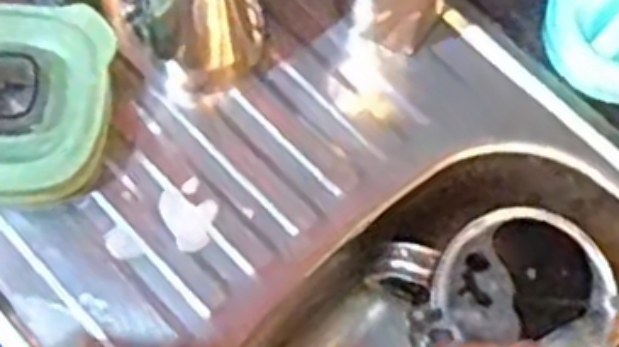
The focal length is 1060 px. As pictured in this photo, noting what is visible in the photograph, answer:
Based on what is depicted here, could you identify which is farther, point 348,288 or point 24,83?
point 348,288

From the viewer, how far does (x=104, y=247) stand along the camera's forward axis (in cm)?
68.7

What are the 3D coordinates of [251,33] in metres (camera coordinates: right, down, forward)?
(-0.040, -0.097, 0.726)

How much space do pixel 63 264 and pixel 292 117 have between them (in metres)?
0.241

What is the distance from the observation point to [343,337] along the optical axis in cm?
77.4

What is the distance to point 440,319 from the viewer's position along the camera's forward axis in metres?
0.685

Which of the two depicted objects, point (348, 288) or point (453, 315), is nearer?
point (453, 315)

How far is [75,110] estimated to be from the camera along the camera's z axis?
69.1 centimetres

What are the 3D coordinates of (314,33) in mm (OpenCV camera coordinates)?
(3, -100, 748)

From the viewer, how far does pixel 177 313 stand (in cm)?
68.0

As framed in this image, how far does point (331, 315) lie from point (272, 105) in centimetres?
17.8

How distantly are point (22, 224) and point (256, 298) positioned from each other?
0.162m

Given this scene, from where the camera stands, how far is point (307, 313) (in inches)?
29.50

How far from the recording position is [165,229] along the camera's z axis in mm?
697

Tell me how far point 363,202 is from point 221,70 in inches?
5.17

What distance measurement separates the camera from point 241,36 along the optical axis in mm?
704

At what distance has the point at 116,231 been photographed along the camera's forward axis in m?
0.691

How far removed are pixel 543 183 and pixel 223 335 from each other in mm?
249

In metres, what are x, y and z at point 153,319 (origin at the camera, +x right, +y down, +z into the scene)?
(-0.101, 0.094, 0.680)

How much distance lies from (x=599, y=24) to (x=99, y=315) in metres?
0.389
